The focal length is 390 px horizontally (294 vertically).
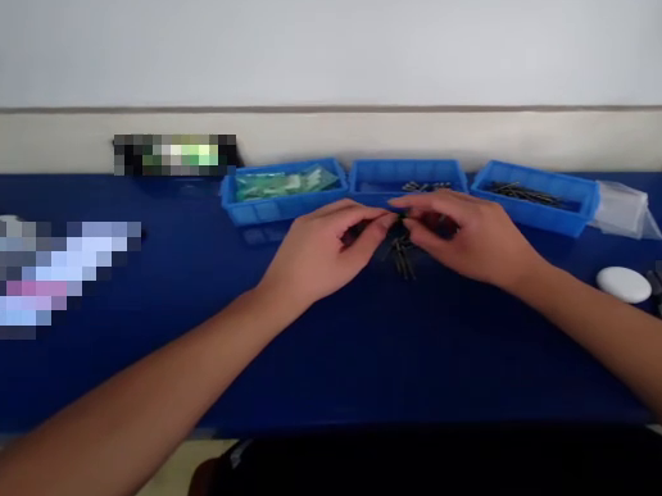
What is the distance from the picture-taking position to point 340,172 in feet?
1.624

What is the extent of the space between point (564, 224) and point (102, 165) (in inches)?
23.98

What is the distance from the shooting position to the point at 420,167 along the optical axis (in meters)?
0.515

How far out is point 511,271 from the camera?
33.0cm

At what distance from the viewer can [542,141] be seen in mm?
513

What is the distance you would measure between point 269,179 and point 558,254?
39.4cm

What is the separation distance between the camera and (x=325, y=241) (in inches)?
14.53

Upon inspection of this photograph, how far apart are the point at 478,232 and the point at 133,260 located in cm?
41.6

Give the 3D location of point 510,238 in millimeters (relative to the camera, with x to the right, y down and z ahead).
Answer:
(155, -9, 331)

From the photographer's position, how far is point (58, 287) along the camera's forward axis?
1.608 ft

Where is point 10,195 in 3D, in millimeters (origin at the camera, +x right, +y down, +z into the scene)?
(-465, -111, 660)

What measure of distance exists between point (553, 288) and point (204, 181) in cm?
50.8

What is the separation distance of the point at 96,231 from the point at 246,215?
0.163 metres

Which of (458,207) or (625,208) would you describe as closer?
(458,207)

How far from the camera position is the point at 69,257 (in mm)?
486

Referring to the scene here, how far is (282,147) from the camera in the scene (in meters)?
0.564

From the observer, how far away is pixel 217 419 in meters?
0.566

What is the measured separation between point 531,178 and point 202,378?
0.446 m

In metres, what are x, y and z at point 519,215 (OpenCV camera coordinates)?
(0.227, -0.048, 0.449)
